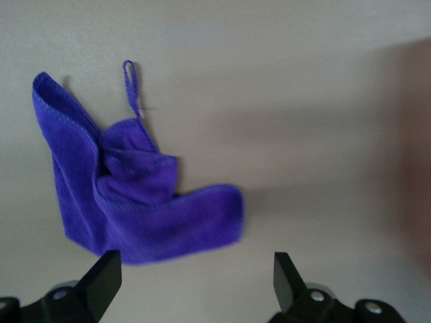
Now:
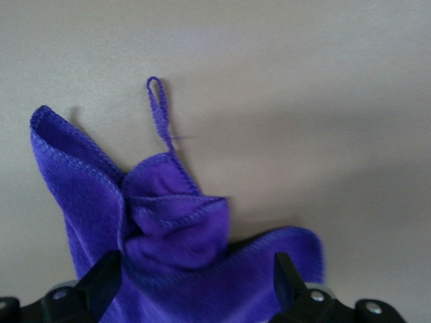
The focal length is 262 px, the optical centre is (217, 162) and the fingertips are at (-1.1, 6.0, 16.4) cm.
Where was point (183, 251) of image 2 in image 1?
[139, 190]
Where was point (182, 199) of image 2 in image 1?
[143, 154]
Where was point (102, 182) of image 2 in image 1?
[83, 135]
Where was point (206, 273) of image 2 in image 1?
[155, 208]
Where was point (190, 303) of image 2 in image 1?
[140, 225]
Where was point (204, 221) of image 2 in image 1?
[158, 172]
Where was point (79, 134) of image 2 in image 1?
[69, 97]
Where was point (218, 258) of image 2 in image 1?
[166, 199]
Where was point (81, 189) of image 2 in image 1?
[68, 138]
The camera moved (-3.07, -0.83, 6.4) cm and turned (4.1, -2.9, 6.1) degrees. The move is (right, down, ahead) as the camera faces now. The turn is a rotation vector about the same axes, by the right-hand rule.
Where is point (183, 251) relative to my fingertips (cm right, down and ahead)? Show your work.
Same point in image 1: (139, 190)
Lens distortion: small
Without the rotation = (139, 190) rotated by (-4.1, 2.9, -6.1) degrees = (157, 216)
Parallax in y = 216 − 251 = -35 px
Pixels from centre = 216 − 162 = 54 px
Depth = (focal length × move down − pixels from centre × move ahead) ÷ parallax = (262 × (-0.83) − 54 × 6.4) ÷ (-35) = (-217.46 − 345.6) ÷ (-35) = -563.06 ÷ (-35) = 16.1 cm
Right of the camera = (x − centre x) × depth ÷ focal length = (183 − 217) × 16.1 ÷ 262 = -2.1 cm
Down from the camera = (y − centre y) × depth ÷ focal length = (251 − 162) × 16.1 ÷ 262 = 5.5 cm
Offset = (right, down, depth) − fingertips = (-2.1, 5.5, 16.1) − (-1.1, 6.0, 16.4) = (-1.0, -0.5, -0.3) cm
If I closed now, would that point be between the fingertips? yes
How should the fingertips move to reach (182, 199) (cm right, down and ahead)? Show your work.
Same point in image 1: (143, 154)
Lens distortion: small
Without the rotation = (143, 154) rotated by (-4.1, 2.9, -6.1) degrees = (158, 180)
Parallax in x = 158 − 182 = -24 px
Pixels from centre = 158 − 217 = -59 px
Depth = (focal length × move right − pixels from centre × move ahead) ÷ parallax = (262 × (-3.07) − (-59) × 6.4) ÷ (-24) = (-804.34 − (-377.6)) ÷ (-24) = -426.74 ÷ (-24) = 17.8 cm
Right of the camera = (x − centre x) × depth ÷ focal length = (182 − 217) × 17.8 ÷ 262 = -2.4 cm
Down from the camera = (y − centre y) × depth ÷ focal length = (199 − 162) × 17.8 ÷ 262 = 2.5 cm
Offset = (right, down, depth) − fingertips = (-2.4, 2.5, 17.8) − (-1.1, 6.0, 16.4) = (-1.3, -3.5, 1.4) cm
If I closed now, would that point be between the fingertips? no
